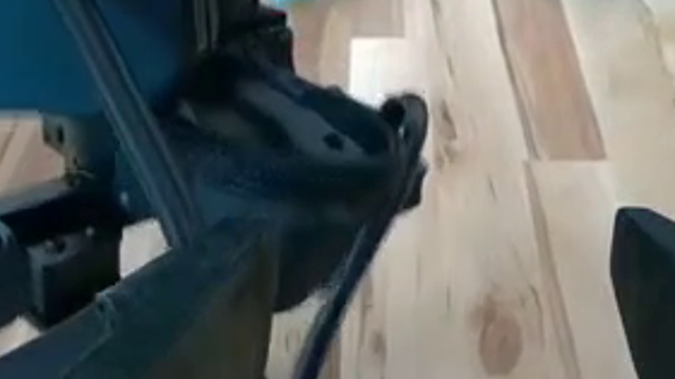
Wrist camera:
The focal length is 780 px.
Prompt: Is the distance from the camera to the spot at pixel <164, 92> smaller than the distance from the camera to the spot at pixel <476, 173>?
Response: Yep.

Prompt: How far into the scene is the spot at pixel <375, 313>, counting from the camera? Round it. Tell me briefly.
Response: The spot at pixel <375, 313> sits about 34 centimeters away.

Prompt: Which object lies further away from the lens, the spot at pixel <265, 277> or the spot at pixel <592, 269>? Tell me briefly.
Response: I'd go with the spot at pixel <592, 269>.

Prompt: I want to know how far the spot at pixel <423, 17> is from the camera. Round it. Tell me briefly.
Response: I'd say 47 centimeters.

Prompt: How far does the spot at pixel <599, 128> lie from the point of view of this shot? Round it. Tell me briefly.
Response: Estimated at 40 centimeters.

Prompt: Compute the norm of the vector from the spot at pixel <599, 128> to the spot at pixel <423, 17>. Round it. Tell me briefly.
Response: That's roughly 13 centimeters.

